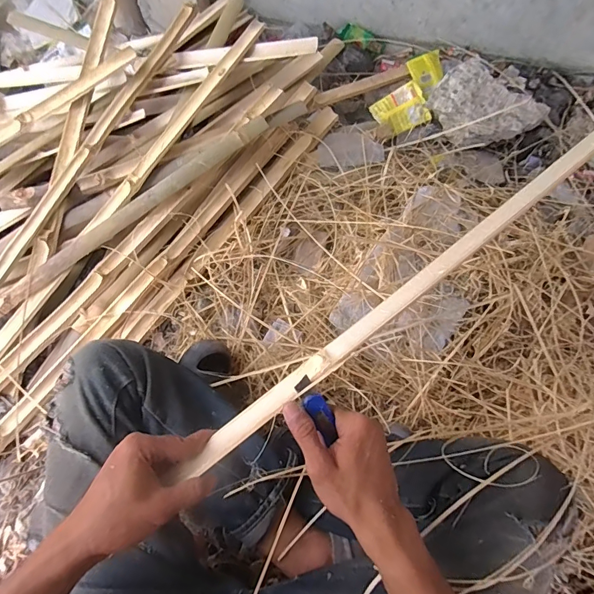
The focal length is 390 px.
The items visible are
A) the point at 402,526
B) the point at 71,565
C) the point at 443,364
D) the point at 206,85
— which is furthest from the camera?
the point at 206,85

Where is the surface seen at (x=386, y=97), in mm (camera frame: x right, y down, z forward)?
(212, -473, 941)

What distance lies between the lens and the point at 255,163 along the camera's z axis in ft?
2.689

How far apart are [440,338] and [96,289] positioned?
636 mm

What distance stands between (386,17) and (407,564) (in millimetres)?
1083

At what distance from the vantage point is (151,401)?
0.544 m

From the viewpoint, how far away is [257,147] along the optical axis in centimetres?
84.1

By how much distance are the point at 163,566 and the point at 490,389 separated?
52.8 centimetres

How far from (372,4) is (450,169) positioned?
0.432m

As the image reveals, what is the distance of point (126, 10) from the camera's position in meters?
1.006

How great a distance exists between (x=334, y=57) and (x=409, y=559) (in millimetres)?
1020

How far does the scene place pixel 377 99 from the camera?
0.975 metres

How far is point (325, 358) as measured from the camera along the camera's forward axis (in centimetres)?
40.7

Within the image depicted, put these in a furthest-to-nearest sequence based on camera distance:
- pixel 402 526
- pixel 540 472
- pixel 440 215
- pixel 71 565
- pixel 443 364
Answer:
pixel 440 215
pixel 443 364
pixel 540 472
pixel 402 526
pixel 71 565

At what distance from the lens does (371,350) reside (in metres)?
0.702

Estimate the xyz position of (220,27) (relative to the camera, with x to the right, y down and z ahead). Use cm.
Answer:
(-17.4, -61.1, 89.4)

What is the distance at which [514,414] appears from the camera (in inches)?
24.26

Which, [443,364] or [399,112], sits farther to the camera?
[399,112]

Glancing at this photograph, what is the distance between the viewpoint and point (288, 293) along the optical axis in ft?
2.437

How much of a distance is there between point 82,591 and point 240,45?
94.2 cm

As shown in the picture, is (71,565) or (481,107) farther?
(481,107)

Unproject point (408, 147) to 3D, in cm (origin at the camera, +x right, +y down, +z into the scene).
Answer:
(25.7, -34.6, 91.6)
